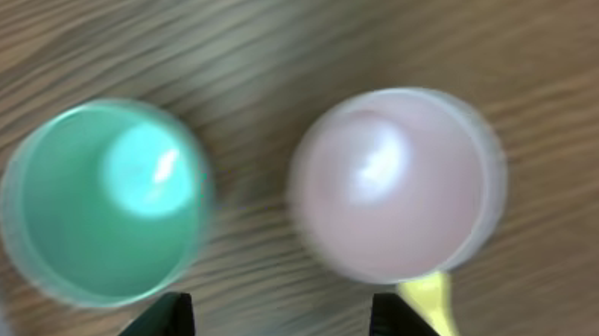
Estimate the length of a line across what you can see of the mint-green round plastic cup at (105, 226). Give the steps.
Actual size: about 8.0 cm
Endpoints: (105, 101), (105, 306)
Apparent size = 306 - 101 = 205 px
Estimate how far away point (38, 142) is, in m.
0.183
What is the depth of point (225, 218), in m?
0.272
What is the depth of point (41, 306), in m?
0.275
